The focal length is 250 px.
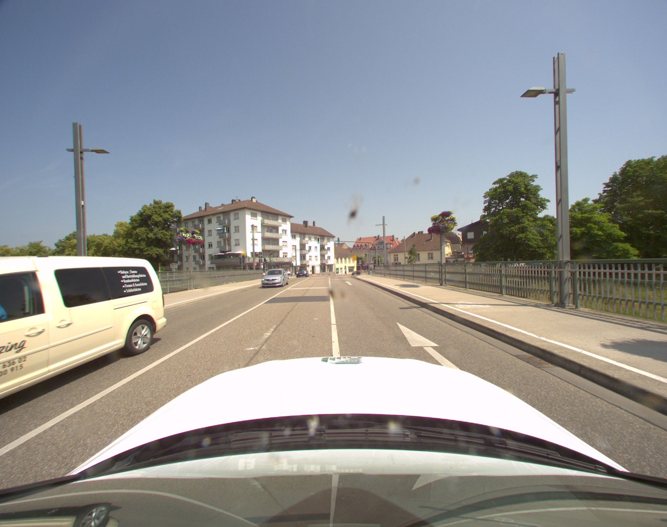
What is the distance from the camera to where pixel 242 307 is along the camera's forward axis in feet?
31.6

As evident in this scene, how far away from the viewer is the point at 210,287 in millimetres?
19799

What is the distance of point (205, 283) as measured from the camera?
1907cm

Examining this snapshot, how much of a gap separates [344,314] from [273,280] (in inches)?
497

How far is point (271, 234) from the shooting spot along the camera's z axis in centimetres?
5691

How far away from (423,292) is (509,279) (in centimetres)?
346

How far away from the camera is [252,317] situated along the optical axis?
760 centimetres

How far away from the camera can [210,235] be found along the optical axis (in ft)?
192

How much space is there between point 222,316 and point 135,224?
210 ft

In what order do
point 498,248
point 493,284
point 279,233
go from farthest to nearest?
point 279,233 → point 498,248 → point 493,284

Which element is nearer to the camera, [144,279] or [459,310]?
[144,279]

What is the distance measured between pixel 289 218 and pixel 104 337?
6178 centimetres

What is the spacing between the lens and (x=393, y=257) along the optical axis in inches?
2888

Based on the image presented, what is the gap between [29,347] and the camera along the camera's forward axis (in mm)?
2883

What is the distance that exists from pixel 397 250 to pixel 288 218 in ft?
106

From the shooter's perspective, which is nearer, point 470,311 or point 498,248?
point 470,311

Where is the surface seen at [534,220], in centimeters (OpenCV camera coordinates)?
(2363, -493, 2997)

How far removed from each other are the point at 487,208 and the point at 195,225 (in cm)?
6016

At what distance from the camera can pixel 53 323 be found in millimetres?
3177

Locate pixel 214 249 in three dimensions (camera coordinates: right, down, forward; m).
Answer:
(-28.59, -2.95, 57.80)

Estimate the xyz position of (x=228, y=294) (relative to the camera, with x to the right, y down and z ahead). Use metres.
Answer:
(-6.68, 1.96, 15.14)

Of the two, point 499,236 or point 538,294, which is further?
point 499,236

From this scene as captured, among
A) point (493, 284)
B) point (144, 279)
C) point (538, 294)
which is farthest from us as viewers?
point (493, 284)
